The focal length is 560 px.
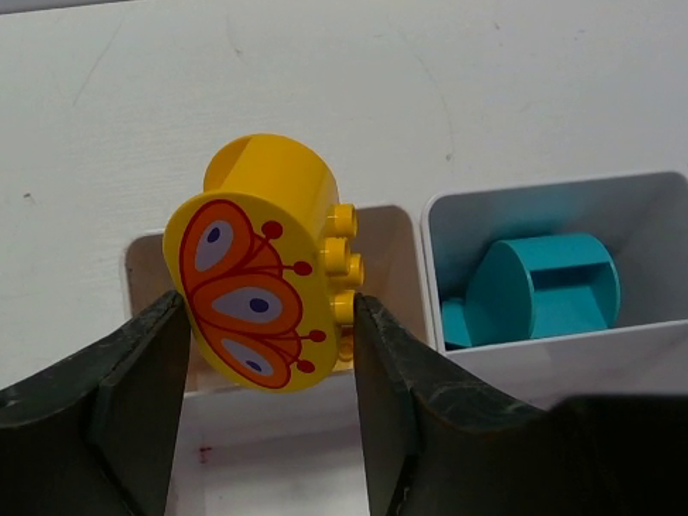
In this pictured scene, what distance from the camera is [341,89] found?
37.9cm

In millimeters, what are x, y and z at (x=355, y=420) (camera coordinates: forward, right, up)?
(270, 5, -78)

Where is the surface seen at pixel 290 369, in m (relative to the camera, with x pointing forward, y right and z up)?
(0.147, -0.014, -0.029)

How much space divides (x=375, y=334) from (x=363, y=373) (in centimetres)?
1.5

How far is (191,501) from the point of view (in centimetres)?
25.8

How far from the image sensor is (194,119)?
35.8 centimetres

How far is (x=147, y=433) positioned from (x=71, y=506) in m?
0.034

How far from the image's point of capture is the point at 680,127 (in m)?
0.388

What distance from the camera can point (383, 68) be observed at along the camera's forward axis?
39.1 cm

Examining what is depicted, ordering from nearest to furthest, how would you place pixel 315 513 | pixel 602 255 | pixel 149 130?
pixel 602 255, pixel 315 513, pixel 149 130

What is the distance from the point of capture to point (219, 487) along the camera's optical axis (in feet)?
0.852

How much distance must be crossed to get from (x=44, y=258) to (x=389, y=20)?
293mm

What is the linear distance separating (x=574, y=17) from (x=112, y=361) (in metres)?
0.446

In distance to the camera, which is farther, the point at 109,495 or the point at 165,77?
the point at 165,77

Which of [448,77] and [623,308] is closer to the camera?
[623,308]

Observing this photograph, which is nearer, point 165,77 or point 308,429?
point 308,429

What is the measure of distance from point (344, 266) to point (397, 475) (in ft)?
0.178

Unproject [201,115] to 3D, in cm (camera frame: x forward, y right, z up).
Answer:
(36.0, -9.5, 9.5)

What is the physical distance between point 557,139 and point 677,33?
15.0 cm

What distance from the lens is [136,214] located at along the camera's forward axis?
0.323 meters

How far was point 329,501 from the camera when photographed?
263 millimetres

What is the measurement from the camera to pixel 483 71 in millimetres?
397

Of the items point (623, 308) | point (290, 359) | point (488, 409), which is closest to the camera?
point (488, 409)
